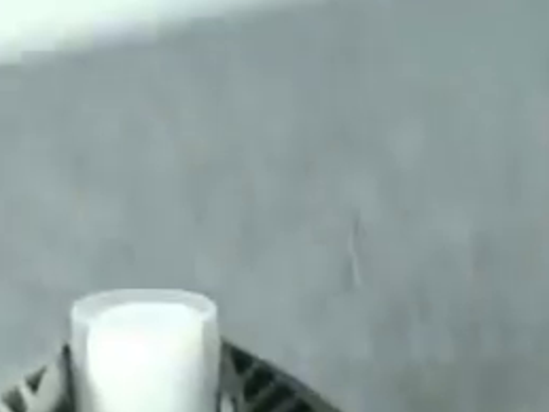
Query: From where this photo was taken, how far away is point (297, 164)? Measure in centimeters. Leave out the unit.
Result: 42
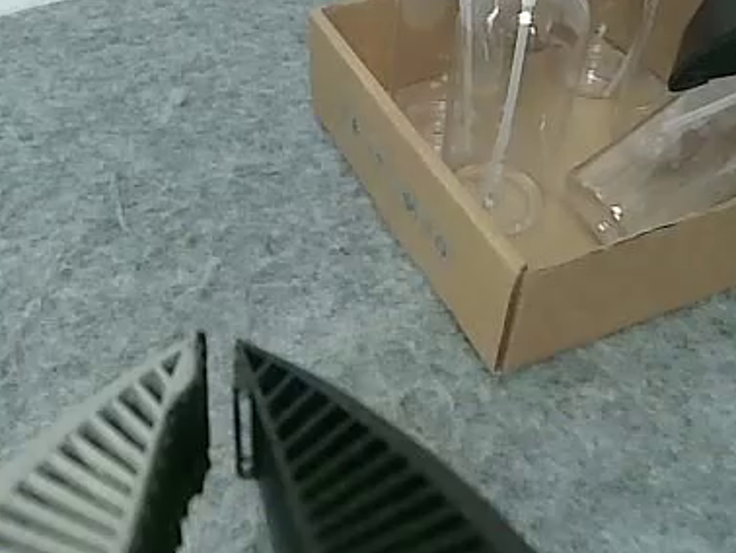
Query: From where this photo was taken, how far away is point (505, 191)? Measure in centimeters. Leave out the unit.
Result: 34
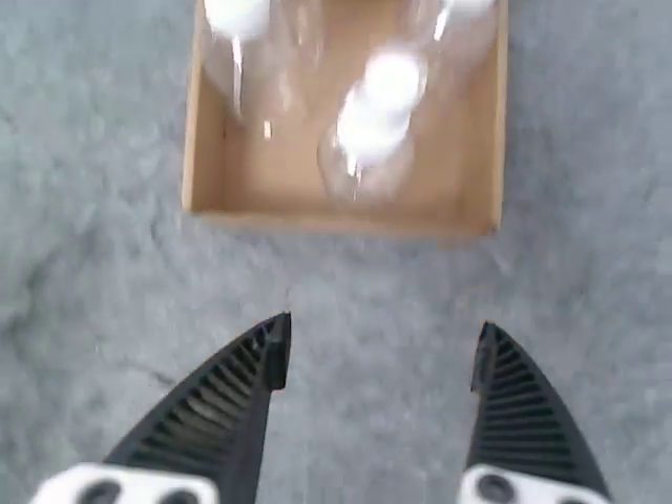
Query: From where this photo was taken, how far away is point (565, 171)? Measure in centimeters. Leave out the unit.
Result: 28
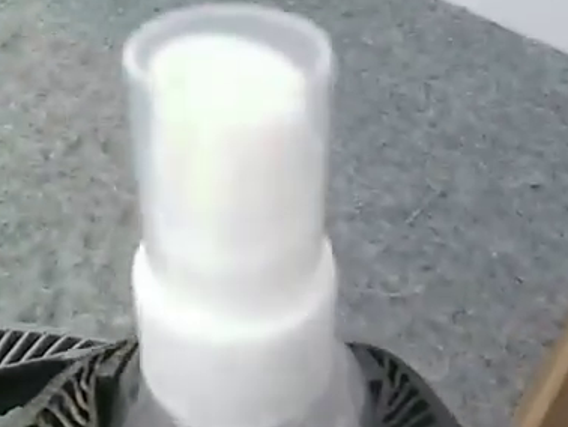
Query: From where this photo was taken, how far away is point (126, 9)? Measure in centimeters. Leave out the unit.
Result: 47
